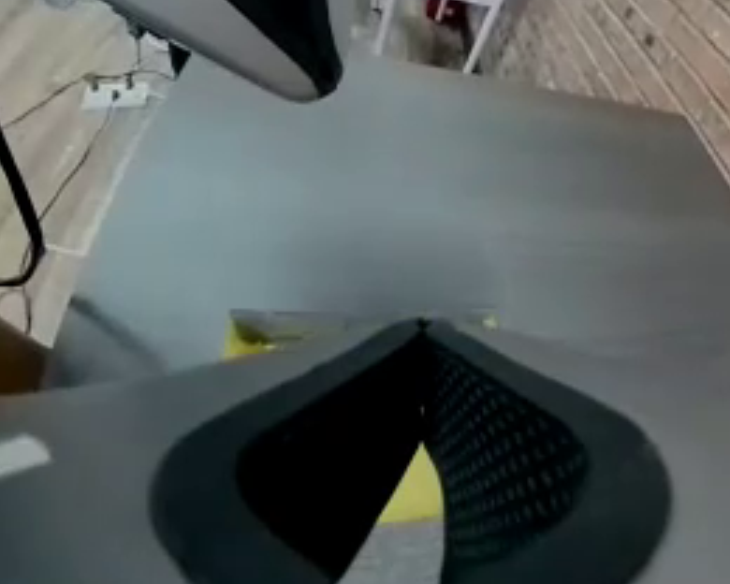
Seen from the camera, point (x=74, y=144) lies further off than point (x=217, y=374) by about 1137 mm.
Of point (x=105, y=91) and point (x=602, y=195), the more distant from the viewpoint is point (x=105, y=91).
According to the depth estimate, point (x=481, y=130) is 488 mm from the camera.
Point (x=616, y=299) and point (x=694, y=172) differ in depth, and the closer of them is point (x=616, y=299).
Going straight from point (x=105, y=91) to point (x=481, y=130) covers 1431 mm.
